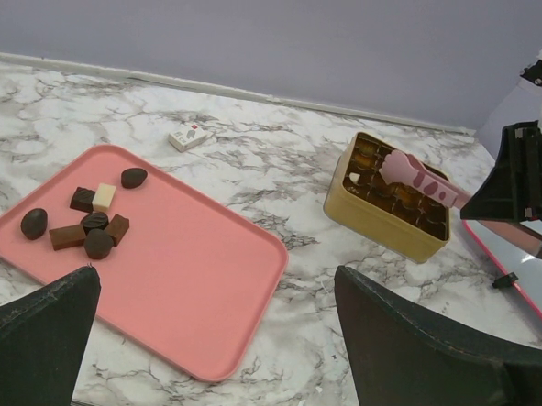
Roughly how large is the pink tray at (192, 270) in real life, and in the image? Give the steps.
Actual size ≈ 30.9 cm
Opposite edges: (37, 188), (258, 321)
Size in pixels = √((258 − 37)² + (321 − 188)²) = 258 px
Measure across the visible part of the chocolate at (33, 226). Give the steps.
Actual size ≈ 3.3 cm
Opposite edges: (33, 209), (33, 239)
Size in pixels = 239 − 209 = 30 px
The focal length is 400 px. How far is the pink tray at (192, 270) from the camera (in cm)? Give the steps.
Depth = focal length × actual size ÷ size in pixels = 400 × 30.9 ÷ 258 = 47.9 cm
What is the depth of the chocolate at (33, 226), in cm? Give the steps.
Depth = focal length × actual size ÷ size in pixels = 400 × 3.3 ÷ 30 = 44.0 cm
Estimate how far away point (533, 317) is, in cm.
61.2
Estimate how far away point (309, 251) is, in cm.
55.9
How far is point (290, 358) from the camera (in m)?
0.448
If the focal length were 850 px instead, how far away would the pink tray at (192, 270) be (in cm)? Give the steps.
Depth = focal length × actual size ÷ size in pixels = 850 × 30.9 ÷ 258 = 101.8 cm
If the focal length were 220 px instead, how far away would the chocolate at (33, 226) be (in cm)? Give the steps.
Depth = focal length × actual size ÷ size in pixels = 220 × 3.3 ÷ 30 = 24.2 cm
